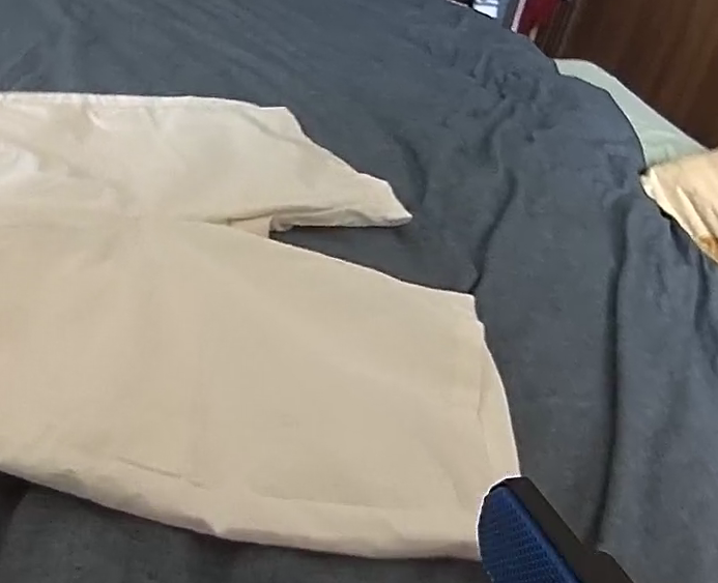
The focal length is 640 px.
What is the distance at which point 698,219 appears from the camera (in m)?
0.699

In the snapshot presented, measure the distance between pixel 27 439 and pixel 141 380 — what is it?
6.3cm

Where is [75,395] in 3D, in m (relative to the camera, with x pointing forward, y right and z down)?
(0.250, -0.119, 0.045)

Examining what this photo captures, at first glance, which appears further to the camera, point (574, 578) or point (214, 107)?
point (214, 107)

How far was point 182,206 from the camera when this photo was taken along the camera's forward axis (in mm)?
404

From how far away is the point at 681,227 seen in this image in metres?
0.675

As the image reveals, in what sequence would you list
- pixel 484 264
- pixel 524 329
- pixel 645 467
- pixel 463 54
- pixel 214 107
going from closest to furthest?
1. pixel 645 467
2. pixel 524 329
3. pixel 484 264
4. pixel 214 107
5. pixel 463 54

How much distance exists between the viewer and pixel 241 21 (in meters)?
0.874

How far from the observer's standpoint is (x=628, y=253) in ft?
1.931

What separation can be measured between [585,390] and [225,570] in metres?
0.269

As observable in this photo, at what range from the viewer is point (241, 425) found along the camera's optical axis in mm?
271

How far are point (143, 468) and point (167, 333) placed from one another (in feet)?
0.276

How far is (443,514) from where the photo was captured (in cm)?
25.9

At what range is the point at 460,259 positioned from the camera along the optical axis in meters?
0.495

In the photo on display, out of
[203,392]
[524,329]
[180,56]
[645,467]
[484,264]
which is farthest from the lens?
[180,56]

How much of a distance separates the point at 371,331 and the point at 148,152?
23.2 centimetres

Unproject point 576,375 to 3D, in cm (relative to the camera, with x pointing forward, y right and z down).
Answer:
(41.2, 14.8, 5.5)

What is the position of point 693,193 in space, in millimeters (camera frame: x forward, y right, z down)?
(716, 424, -117)

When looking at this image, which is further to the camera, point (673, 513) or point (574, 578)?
point (673, 513)

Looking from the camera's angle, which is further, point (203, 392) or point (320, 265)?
point (320, 265)

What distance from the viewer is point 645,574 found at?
0.889 ft

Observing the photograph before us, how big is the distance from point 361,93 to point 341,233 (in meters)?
0.354

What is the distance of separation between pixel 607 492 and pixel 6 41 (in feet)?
2.211
